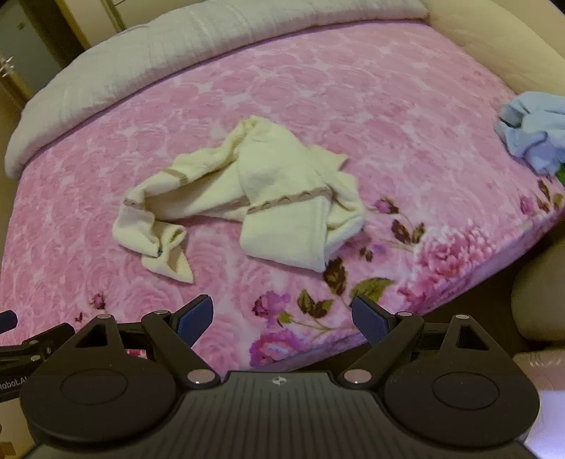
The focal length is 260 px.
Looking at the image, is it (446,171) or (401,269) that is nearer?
(401,269)

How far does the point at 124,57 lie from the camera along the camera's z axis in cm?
68.5

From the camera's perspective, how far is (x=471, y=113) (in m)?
0.534

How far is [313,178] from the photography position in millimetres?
403

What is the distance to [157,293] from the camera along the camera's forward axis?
0.449 m

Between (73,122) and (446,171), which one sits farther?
(73,122)

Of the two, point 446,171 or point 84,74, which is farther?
point 84,74

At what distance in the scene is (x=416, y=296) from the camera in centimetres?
39.6

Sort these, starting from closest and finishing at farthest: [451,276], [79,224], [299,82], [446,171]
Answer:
[451,276]
[446,171]
[79,224]
[299,82]

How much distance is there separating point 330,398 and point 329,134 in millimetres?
580

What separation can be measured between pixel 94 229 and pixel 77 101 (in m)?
0.589

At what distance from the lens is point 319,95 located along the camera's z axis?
61.3 cm

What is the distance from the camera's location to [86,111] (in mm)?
689

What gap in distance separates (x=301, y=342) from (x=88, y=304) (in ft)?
1.516

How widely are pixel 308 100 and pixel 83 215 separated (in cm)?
67.2

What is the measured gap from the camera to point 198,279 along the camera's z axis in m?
0.452

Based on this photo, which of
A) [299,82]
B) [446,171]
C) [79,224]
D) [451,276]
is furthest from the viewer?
[299,82]

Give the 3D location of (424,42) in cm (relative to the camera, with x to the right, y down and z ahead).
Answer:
(55.6, -76.7, 68.5)

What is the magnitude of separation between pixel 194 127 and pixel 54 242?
1.708ft

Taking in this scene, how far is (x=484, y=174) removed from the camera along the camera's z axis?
45.9cm

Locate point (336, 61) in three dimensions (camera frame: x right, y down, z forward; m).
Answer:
(0.173, -0.557, 0.668)

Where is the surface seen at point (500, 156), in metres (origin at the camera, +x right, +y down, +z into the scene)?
(0.559, -0.215, 0.471)

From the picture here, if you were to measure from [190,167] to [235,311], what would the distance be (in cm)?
27.1
